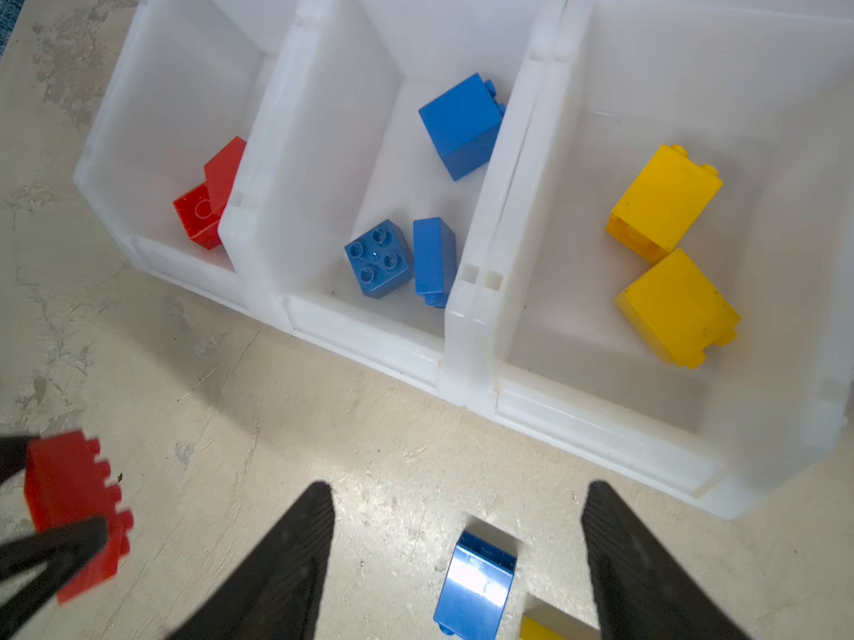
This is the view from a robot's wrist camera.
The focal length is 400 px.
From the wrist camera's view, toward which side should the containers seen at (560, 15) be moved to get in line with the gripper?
Left
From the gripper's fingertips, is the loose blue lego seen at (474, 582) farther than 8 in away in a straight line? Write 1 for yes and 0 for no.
0
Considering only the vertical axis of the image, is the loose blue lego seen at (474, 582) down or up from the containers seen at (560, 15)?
Down
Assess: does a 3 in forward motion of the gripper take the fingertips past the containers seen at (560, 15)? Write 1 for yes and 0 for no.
0
